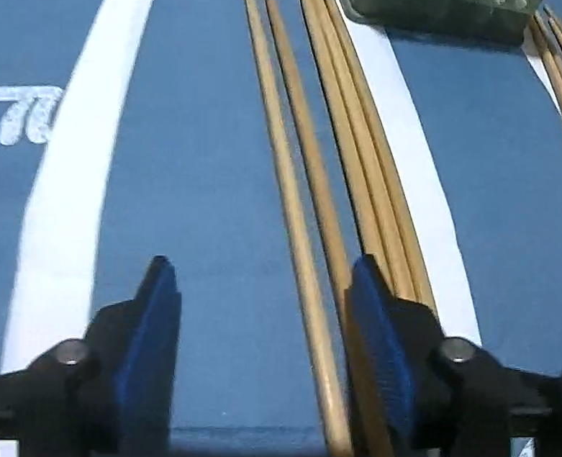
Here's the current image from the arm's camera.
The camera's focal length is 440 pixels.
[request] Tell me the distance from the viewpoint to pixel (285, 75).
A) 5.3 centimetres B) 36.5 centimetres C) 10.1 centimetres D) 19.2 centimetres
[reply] D) 19.2 centimetres
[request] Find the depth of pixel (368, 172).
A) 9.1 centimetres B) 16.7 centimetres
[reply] B) 16.7 centimetres
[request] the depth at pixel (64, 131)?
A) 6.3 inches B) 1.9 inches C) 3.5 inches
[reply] A) 6.3 inches
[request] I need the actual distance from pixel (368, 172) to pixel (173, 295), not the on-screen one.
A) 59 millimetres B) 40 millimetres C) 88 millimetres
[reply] C) 88 millimetres
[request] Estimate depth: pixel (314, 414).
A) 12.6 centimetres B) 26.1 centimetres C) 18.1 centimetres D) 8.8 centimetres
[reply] A) 12.6 centimetres
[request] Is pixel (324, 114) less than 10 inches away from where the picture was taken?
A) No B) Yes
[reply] B) Yes
